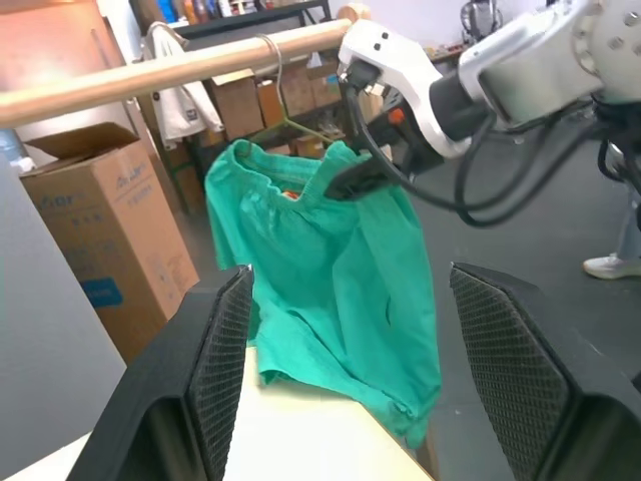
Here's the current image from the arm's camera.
- Tell me the distance from the camera to the spot at pixel <176, 391>.
1) 0.031 metres 2) 0.016 metres 3) 0.061 metres
- 3
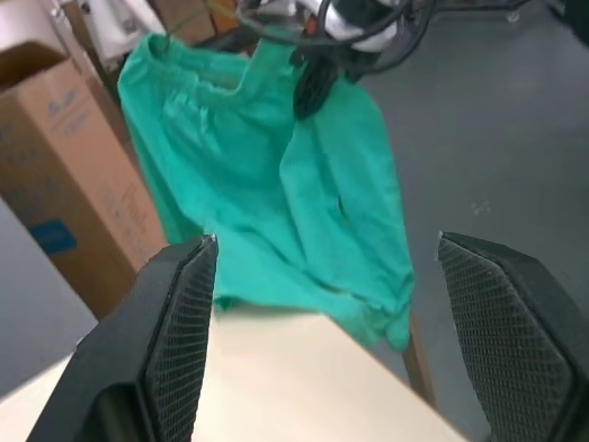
- Tell me the distance from the camera to the shorts seen at <269, 195>.
1) 0.670 metres 2) 0.450 metres 3) 0.302 metres
- 2
